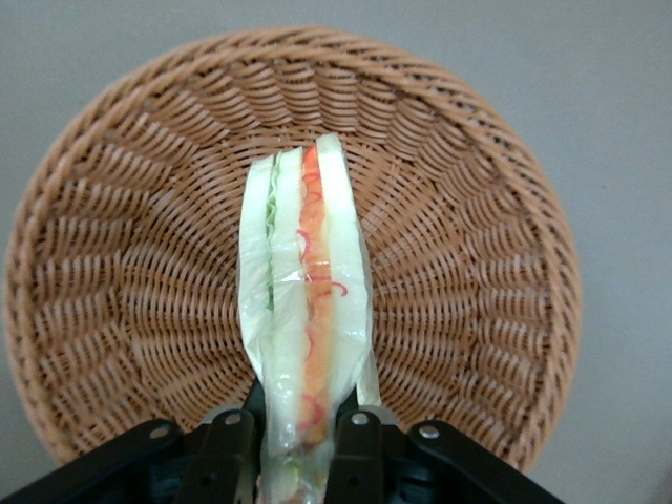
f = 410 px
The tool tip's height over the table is 0.100 meters.
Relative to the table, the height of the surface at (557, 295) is 0.061 meters.
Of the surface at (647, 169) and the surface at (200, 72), the surface at (647, 169) is lower.
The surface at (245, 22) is 0.000 meters above the table.
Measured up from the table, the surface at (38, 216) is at 0.056 meters.
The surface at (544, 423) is 0.059 meters above the table.
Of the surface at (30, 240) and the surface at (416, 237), the surface at (30, 240) is higher.
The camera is 0.253 meters above the table.
